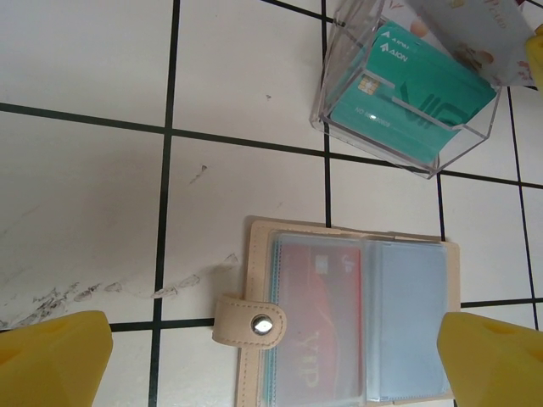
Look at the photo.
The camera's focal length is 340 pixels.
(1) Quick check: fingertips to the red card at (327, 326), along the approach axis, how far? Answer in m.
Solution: Approximately 0.072m
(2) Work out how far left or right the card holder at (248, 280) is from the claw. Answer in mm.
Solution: 14mm to the left
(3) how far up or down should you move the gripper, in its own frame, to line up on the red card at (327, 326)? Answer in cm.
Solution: 7.5cm down
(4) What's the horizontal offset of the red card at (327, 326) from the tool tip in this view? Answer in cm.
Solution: 3.1cm to the right
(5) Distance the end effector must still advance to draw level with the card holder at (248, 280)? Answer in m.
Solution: Approximately 0.076m
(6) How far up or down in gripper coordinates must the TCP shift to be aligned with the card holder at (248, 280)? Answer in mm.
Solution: 45mm down
